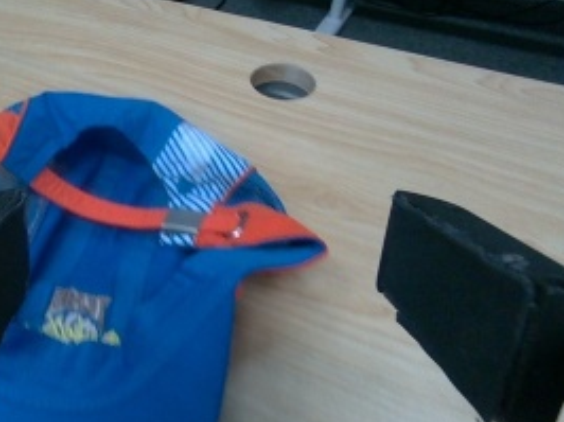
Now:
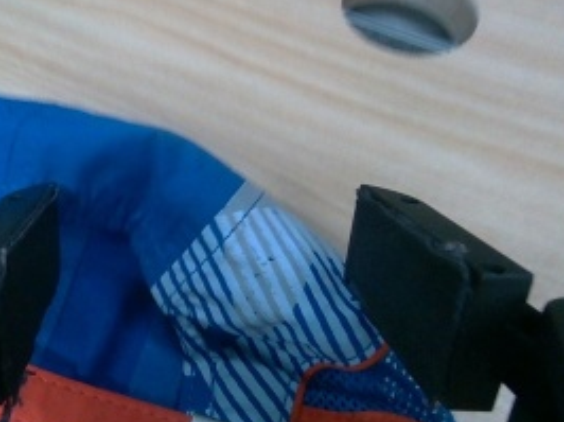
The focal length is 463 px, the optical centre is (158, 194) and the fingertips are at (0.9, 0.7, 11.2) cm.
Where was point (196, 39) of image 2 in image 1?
[176, 92]
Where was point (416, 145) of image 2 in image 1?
[280, 134]
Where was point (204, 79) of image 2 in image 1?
[180, 109]
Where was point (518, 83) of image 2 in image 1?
[330, 111]
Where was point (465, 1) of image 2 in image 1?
[311, 79]
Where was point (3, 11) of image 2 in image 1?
[74, 79]
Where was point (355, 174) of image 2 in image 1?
[250, 145]
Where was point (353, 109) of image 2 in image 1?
[251, 120]
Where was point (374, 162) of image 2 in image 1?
[259, 141]
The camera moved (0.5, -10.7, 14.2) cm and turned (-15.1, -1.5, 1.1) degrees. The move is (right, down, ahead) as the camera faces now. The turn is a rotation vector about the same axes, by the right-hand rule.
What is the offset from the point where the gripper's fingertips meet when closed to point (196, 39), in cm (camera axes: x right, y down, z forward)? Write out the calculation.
Match in image 1: (176, 92)
Lens distortion: small
Corrected for the turn = (176, 92) rotated by (15.1, 1.5, -1.1) degrees = (187, -48)
Shift in y = -48 - 39 = -87 px
Pixels from centre = -48 - 194 = -242 px
Depth = (focal length × move down - pixels from centre × move ahead) / shift = (463 × (-10.7) - (-242) × 14.2) / (-87) = (-4954.1 - (-3436.4)) / (-87) = -1517.7 / (-87) = 17.4 cm
Right of the camera = (x - centre x) × depth / focal length = (196 - 158) × 17.4 / 463 = 1.4 cm
Down from the camera = (y - centre y) × depth / focal length = (39 - 194) × 17.4 / 463 = -5.8 cm
From the fingertips = (right, down, depth) - fingertips = (1.4, -5.8, 17.4) - (0.9, 0.7, 11.2) = (0.5, -6.5, 6.2) cm
Between the fingers? no
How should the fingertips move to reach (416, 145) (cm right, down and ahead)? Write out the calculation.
Match in image 1: (280, 134)
Lens distortion: small
Corrected for the turn = (280, 134) rotated by (15.1, 1.5, -1.1) degrees = (300, -1)
Shift in y = -1 - 145 = -146 px
Pixels from centre = -1 - 194 = -195 px
Depth = (focal length × move down - pixels from centre × move ahead) / shift = (463 × (-10.7) - (-195) × 14.2) / (-146) = (-4954.1 - (-2769)) / (-146) = -2185.1 / (-146) = 15.0 cm
Right of the camera = (x - centre x) × depth / focal length = (416 - 158) × 15.0 / 463 = 8.4 cm
Down from the camera = (y - centre y) × depth / focal length = (145 - 194) × 15.0 / 463 = -1.6 cm
From the fingertips = (right, down, depth) - fingertips = (8.4, -1.6, 15.0) - (0.9, 0.7, 11.2) = (7.5, -2.3, 3.8) cm
Between the fingers? no
